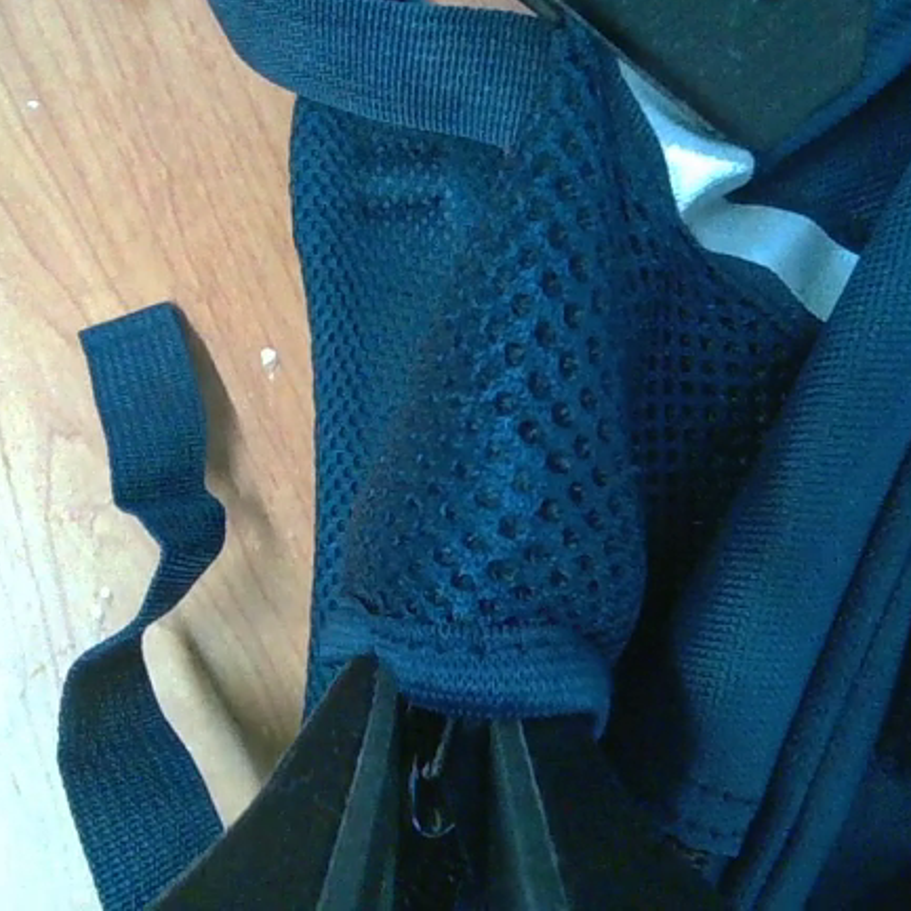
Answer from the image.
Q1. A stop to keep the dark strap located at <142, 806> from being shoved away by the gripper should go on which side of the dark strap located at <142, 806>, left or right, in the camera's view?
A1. left

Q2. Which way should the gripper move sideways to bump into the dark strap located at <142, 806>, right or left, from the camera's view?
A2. left

